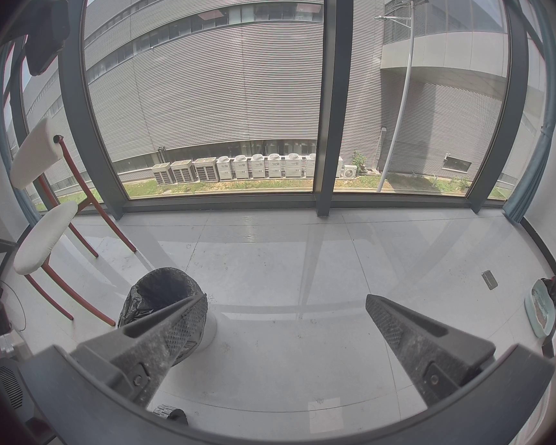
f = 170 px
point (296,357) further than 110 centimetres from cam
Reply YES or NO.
NO
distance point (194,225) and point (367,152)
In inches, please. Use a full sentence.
The 3D distance between point (194,225) and point (367,152) comes to 43.0 inches.
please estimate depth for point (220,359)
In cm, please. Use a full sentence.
Point (220,359) has a depth from the camera of 45.0 centimetres.
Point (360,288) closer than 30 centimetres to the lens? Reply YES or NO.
NO
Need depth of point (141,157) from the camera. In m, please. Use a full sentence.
Point (141,157) is at a depth of 0.854 metres.
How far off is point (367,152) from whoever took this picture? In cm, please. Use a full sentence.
Point (367,152) appears at a camera distance of 84.6 centimetres.
